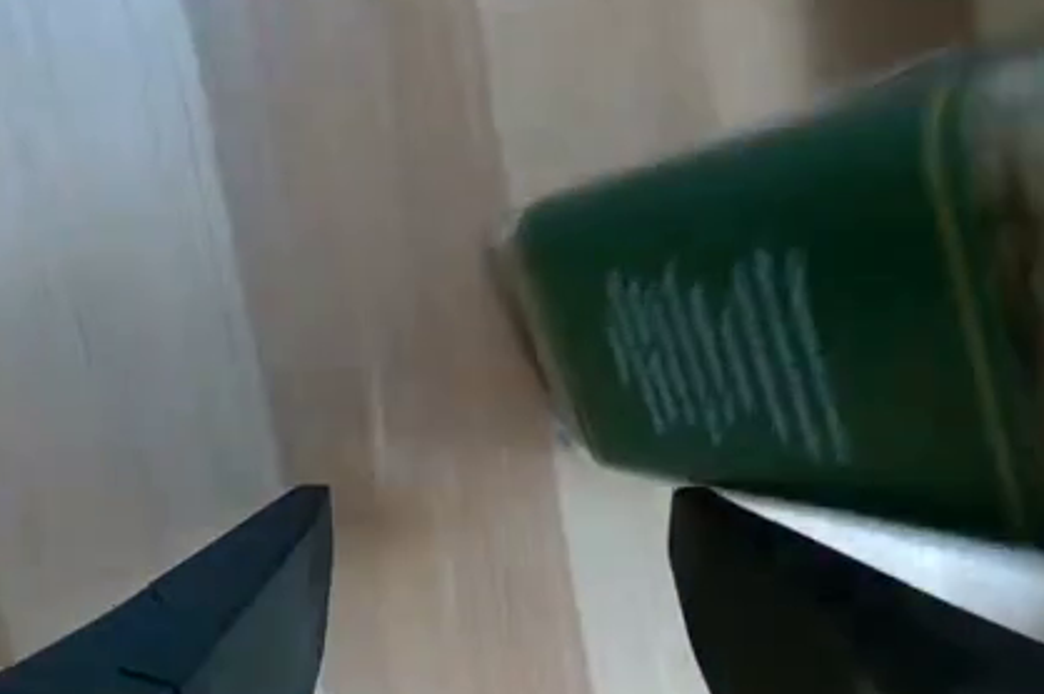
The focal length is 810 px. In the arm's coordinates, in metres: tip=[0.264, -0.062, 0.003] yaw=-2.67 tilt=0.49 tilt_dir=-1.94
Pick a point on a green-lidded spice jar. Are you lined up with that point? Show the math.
Green-lidded spice jar: at (867, 310)
Where the gripper would land: (449, 494)
Offset right in the image ≈ 0.011 m
Offset up in the image ≈ 0.027 m
Image right, in the arm's axes = (cos(yaw), sin(yaw)) = (cos(-2.67), sin(-2.67)) = (-0.891, -0.454)
Image up, in the arm's axes = (-sin(yaw), cos(yaw)) = (0.454, -0.891)
Move = offset right × image right + offset up × image up = 0.011 × (-0.891, -0.454) + 0.027 × (0.454, -0.891) = (0.002, -0.029) m
New position = tip + move = (0.264, -0.062) + (0.002, -0.029) = (0.266, -0.091) m
Distance to move = √(0.002² + (-0.029)²) = 0.029 m
Lined up (within 0.02 m)? 0.029 ≥ 0.02, so no
